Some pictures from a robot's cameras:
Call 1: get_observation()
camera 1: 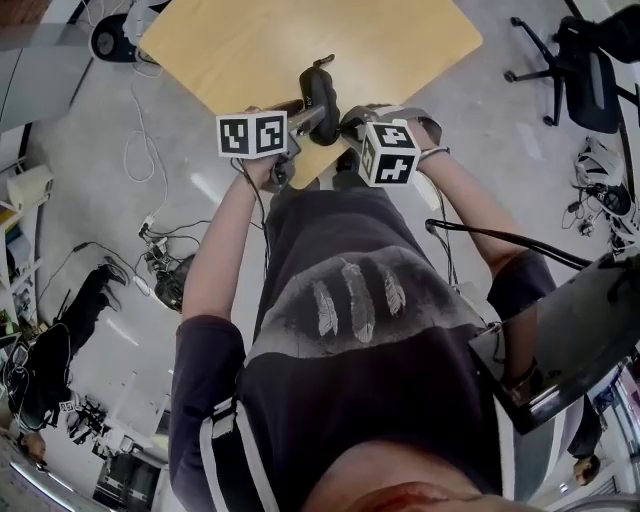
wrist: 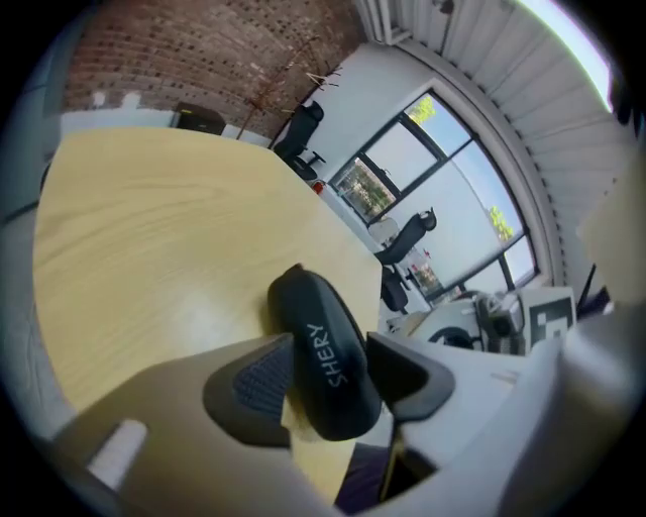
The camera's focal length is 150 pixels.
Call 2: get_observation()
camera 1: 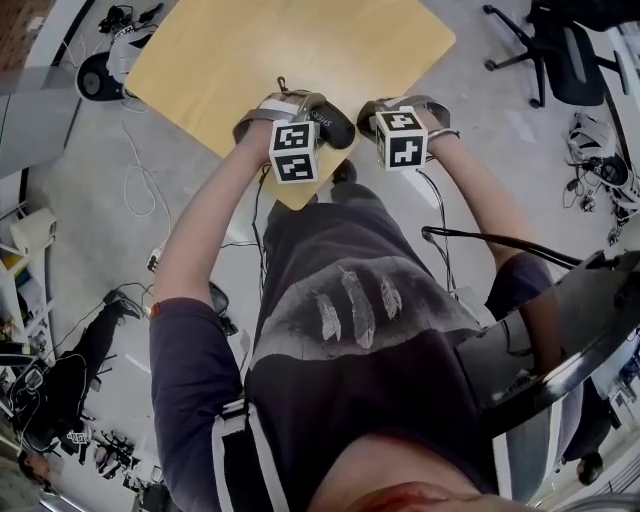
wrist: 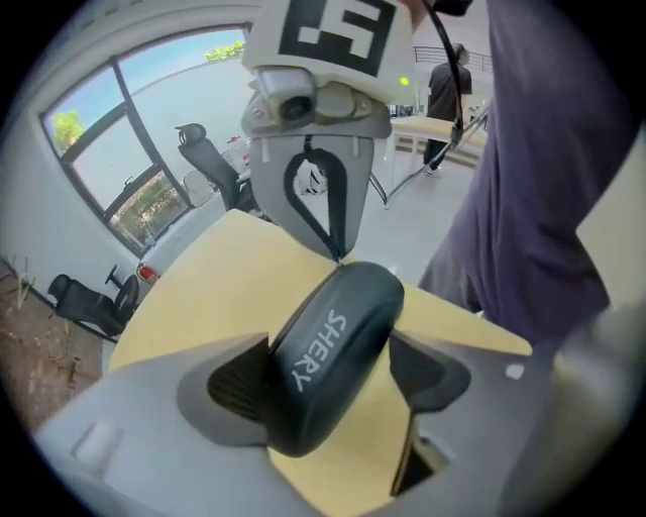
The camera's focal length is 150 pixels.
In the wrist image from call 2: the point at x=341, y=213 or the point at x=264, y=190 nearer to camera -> point at x=264, y=190
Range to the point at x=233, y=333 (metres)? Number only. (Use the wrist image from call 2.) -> 0.15
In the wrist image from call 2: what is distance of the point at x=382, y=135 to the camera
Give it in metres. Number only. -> 0.09
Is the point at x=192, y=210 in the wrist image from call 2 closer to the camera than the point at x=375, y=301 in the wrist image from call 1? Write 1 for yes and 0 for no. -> 0
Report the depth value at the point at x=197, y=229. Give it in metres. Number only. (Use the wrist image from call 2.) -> 1.38
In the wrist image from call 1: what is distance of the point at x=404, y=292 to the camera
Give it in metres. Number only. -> 1.39
